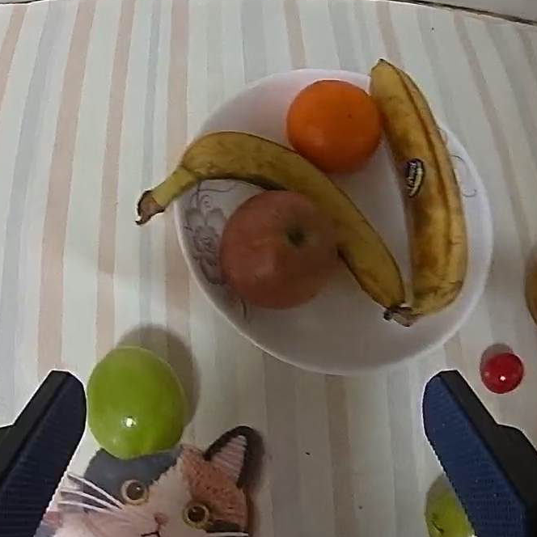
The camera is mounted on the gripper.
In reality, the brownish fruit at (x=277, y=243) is 6.1 centimetres wide.
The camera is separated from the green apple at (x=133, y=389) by 23.4 centimetres.
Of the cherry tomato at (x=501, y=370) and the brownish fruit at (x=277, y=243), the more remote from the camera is the cherry tomato.
